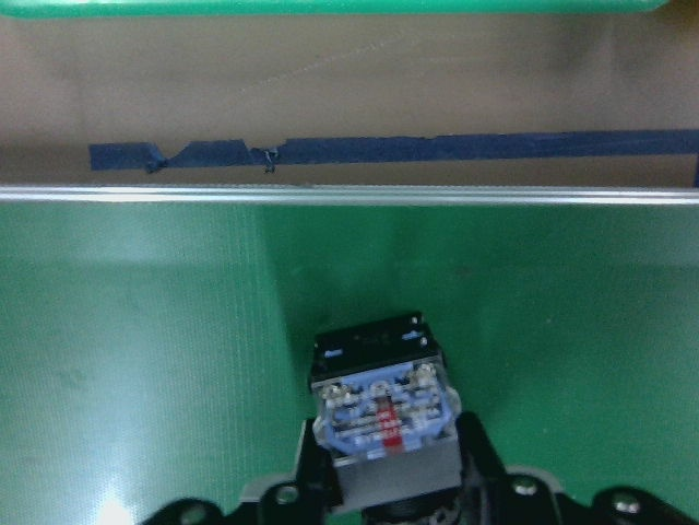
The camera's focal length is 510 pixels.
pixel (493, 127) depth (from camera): 8 in
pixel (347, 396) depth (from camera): 5 in
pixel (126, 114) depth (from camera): 8 in
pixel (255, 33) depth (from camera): 7 in
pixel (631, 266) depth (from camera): 6 in
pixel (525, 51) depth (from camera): 8 in
